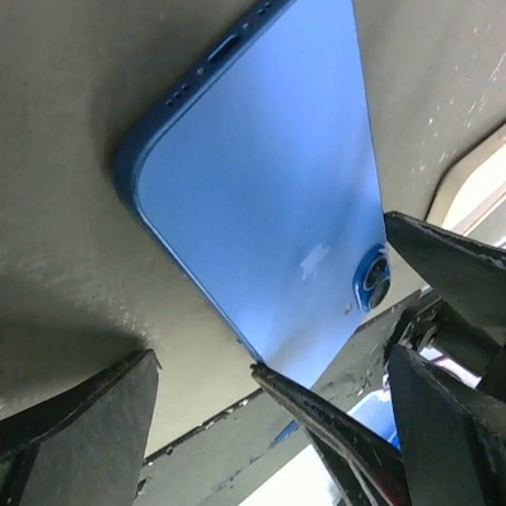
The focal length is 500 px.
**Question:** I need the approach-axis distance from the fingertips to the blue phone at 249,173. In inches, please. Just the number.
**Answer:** 0.5

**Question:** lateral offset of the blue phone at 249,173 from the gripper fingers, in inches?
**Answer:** 0.2 left

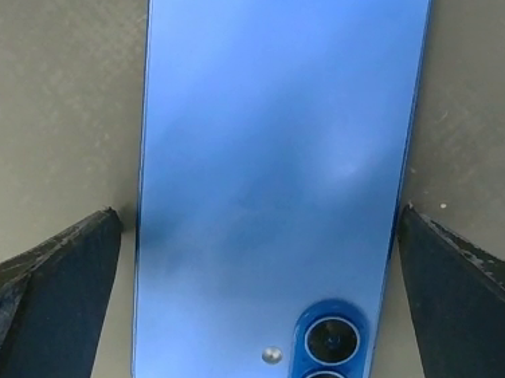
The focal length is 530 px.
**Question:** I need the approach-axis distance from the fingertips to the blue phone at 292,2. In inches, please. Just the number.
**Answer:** 1.3

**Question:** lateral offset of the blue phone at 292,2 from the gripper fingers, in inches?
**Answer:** 0.3 right

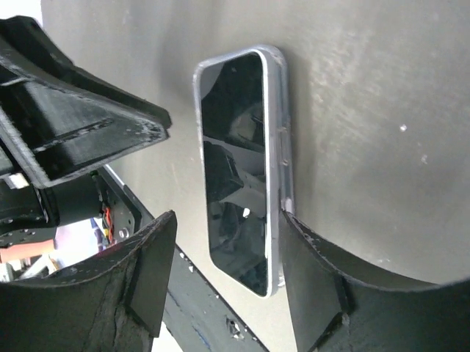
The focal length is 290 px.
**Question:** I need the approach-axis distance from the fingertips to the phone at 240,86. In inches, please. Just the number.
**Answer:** 2.6

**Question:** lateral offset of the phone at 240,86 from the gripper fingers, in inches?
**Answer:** 0.3 right

